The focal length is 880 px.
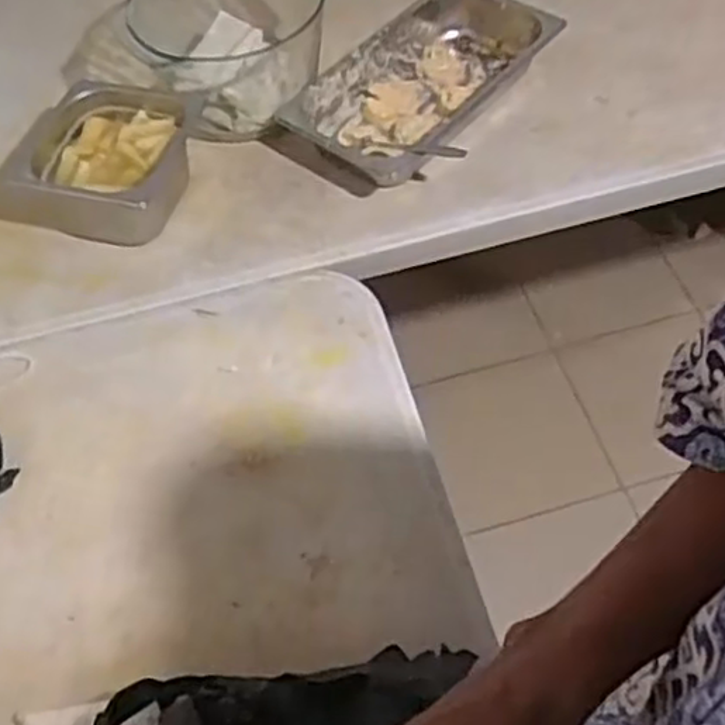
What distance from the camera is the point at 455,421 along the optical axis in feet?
5.164

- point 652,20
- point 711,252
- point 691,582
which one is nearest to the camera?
point 691,582

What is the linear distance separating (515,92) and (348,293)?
331 mm

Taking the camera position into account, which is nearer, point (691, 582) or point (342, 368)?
point (691, 582)

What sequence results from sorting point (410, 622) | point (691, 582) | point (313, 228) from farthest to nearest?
point (313, 228) > point (410, 622) > point (691, 582)

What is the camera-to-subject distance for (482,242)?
92.6 centimetres

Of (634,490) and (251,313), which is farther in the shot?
(634,490)

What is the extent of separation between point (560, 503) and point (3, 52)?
3.489 feet

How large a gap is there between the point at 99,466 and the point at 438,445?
852 mm

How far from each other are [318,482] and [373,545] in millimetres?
73

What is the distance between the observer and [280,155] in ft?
3.179

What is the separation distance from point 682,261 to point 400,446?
1044 millimetres

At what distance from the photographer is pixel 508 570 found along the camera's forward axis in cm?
140.9

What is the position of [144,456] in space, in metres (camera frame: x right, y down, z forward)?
(-0.196, 0.083, 0.793)

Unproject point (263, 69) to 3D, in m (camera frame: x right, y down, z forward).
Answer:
(-0.111, -0.328, 0.968)

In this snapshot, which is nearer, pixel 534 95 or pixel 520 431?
pixel 534 95

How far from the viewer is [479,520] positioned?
1.468 m

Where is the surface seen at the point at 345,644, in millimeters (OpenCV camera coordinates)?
(-14, 220, 712)

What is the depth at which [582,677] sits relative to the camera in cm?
38.4

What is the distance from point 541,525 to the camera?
1.454 metres

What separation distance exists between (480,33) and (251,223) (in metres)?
0.382

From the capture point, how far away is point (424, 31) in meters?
1.056

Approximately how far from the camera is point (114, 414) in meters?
0.819
